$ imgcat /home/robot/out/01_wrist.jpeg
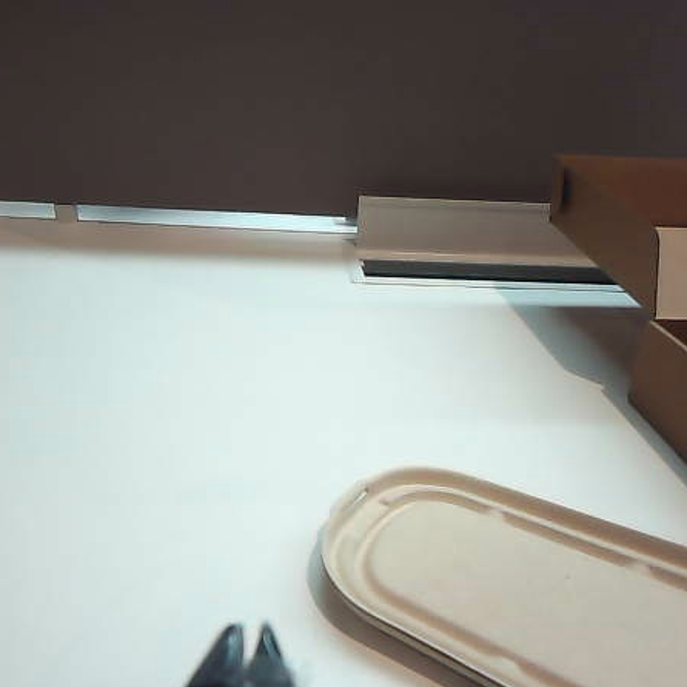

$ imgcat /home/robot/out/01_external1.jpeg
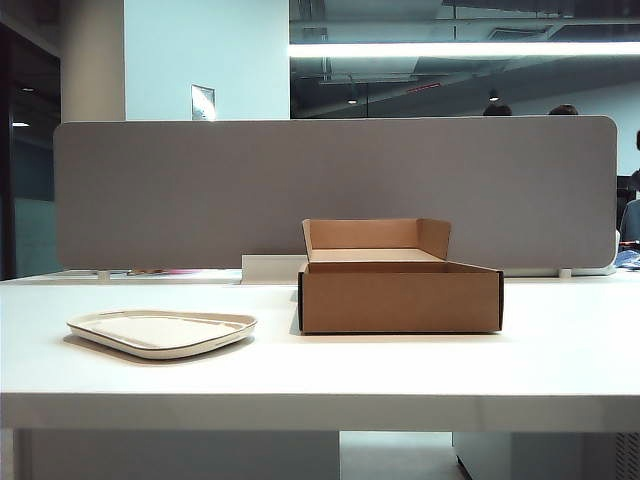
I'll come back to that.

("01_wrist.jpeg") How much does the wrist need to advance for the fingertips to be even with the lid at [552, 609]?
0.154 metres
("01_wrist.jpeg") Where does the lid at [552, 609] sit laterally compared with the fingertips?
right by 0.110 metres
